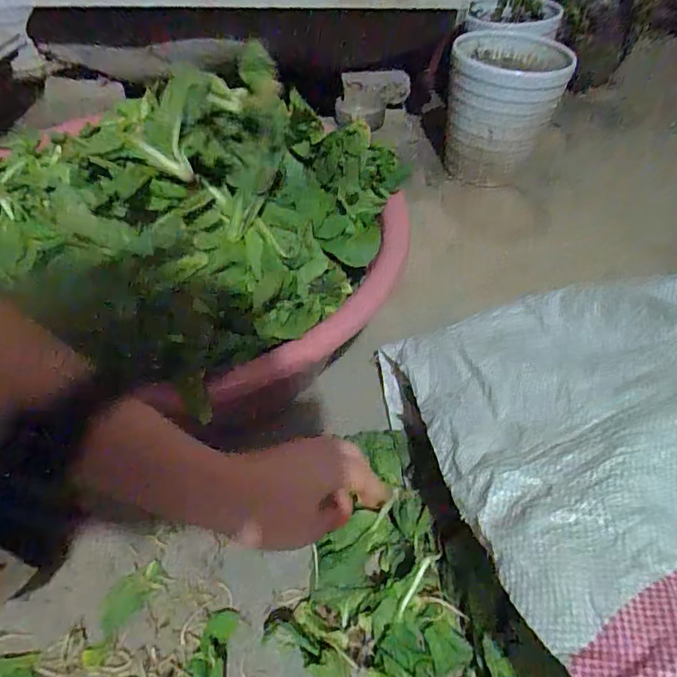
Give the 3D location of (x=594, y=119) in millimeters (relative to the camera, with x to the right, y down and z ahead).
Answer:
(605, -517, 1165)

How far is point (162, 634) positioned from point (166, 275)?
0.928 ft

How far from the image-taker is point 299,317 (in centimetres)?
38.1

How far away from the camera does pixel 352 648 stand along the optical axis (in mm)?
377

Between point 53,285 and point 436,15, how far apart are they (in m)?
0.675

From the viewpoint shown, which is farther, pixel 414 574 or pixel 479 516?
pixel 414 574

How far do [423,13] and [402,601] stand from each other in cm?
74.2

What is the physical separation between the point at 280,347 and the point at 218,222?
0.118 metres

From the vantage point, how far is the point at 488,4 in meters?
0.919

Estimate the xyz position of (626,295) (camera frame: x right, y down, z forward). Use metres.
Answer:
(0.253, -0.038, 0.435)

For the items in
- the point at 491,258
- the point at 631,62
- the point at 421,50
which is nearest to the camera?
the point at 491,258

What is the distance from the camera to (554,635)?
0.227 m

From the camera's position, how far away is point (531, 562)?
0.257m

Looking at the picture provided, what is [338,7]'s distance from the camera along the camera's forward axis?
0.673 metres

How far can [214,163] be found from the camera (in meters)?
0.378

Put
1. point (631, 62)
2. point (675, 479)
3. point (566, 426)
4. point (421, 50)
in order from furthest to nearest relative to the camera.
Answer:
point (631, 62) > point (421, 50) > point (566, 426) > point (675, 479)

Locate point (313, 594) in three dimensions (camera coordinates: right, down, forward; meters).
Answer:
(-0.021, 0.209, 0.402)

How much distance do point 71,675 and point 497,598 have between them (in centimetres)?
32.5

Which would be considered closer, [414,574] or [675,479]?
[675,479]

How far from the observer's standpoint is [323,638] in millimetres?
376

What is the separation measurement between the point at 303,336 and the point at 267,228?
0.335ft

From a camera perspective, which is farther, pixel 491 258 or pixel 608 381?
pixel 491 258

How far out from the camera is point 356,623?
0.380 meters
